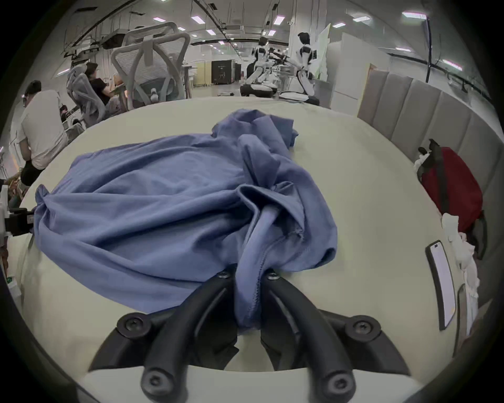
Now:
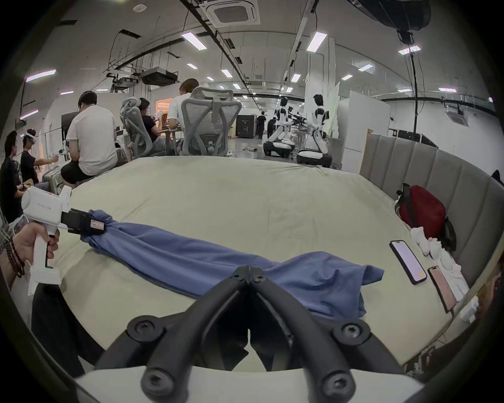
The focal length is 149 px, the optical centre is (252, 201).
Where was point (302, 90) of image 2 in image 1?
[287, 34]
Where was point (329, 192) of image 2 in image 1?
[320, 134]
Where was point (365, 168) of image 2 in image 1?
[366, 111]
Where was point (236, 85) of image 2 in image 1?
[210, 31]
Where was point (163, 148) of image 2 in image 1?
[118, 108]
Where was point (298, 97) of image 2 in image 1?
[282, 41]
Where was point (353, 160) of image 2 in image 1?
[346, 105]
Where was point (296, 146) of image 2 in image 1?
[278, 89]
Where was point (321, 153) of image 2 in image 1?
[307, 95]
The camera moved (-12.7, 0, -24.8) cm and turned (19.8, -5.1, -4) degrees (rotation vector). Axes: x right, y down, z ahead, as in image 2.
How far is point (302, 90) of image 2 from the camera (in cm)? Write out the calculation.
In image 1: (287, 34)
Lens distortion: too large to triangulate
Depth by eye ≈ 574.1 cm
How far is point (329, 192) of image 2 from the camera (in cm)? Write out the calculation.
In image 1: (320, 134)
Lens distortion: too large to triangulate
Depth by eye ≈ 59.9 cm
